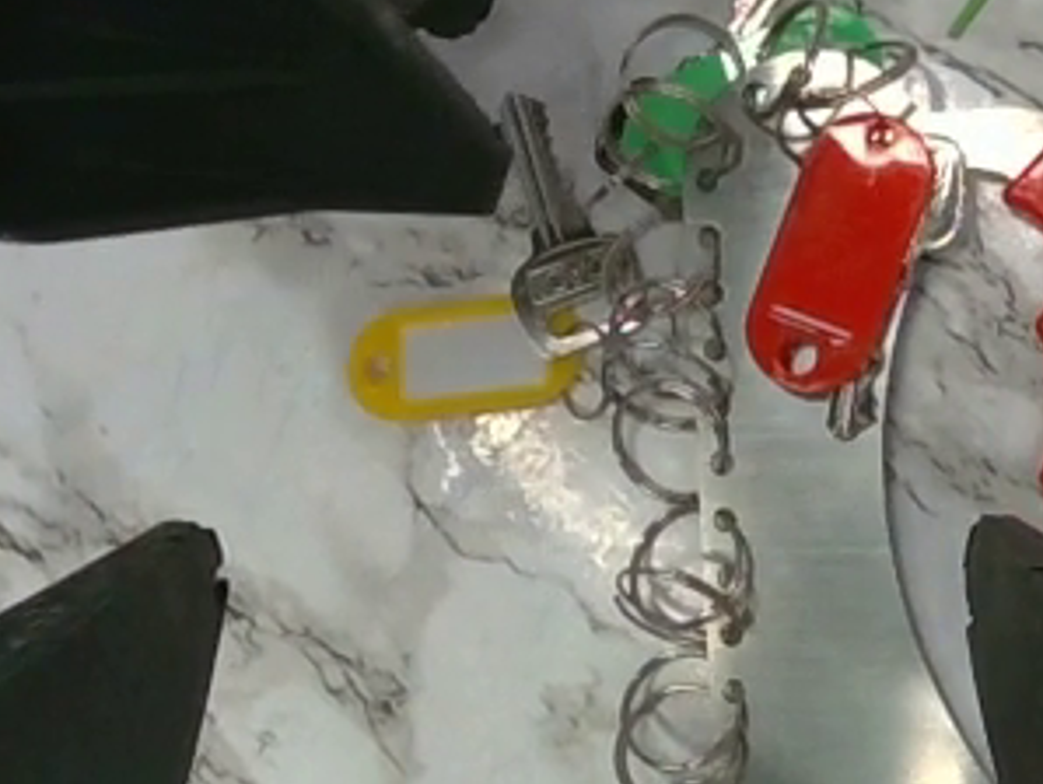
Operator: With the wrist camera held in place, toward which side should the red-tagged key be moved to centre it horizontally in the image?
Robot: left
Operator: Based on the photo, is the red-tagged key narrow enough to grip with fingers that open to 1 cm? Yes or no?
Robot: no
